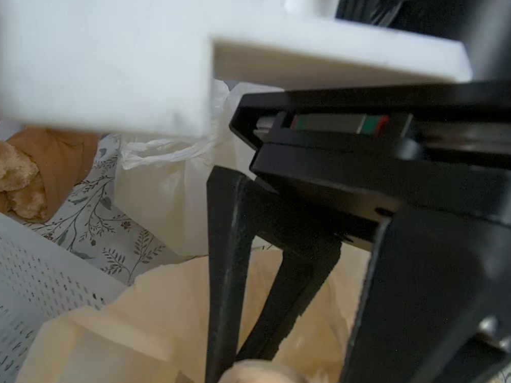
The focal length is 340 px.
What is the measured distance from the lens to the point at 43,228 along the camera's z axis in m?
0.453

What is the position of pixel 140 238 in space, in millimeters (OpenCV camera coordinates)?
(-152, 59, 439)

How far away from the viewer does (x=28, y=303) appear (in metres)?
0.347

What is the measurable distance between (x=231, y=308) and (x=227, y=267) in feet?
0.042

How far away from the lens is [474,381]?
0.224 ft

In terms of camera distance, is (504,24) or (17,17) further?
(504,24)

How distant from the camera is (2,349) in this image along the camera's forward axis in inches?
13.06

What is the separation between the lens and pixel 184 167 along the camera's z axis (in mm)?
368

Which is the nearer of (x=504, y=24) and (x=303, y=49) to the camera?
(x=303, y=49)

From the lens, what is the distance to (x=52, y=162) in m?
0.429

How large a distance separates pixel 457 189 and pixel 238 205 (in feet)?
0.204

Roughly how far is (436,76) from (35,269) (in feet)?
1.147

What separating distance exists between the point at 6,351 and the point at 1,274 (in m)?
0.076

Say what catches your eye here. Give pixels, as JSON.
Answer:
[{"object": "bag", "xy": [114, 341]}]

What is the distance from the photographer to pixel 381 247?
0.071 m

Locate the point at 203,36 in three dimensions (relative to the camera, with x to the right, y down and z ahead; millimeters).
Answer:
(-7, -19, 47)

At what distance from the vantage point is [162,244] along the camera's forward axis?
0.432m
